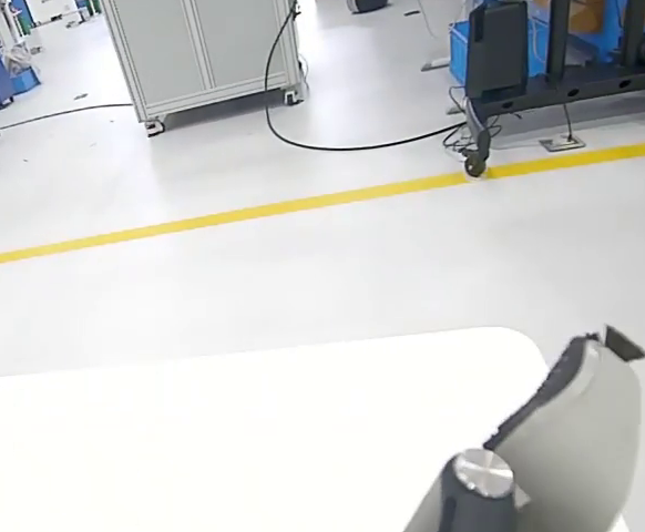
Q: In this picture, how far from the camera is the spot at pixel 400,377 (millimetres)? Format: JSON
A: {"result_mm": 429}
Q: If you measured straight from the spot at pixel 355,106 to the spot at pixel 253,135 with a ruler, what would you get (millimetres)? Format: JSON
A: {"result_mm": 550}
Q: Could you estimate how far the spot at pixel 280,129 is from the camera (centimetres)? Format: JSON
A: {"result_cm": 277.5}
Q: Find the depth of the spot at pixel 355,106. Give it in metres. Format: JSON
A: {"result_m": 2.869}
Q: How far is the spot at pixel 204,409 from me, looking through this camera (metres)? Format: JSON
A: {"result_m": 0.424}
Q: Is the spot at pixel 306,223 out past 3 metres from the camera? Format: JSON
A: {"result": false}
